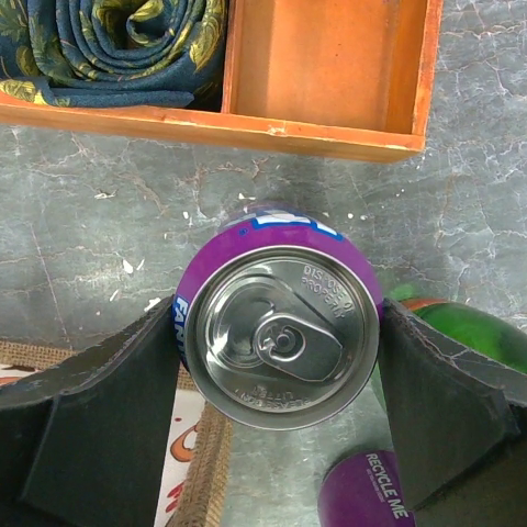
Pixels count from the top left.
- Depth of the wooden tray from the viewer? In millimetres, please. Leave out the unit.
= 224
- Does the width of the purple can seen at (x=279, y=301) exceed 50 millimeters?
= yes
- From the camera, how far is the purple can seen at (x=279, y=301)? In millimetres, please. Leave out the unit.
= 121
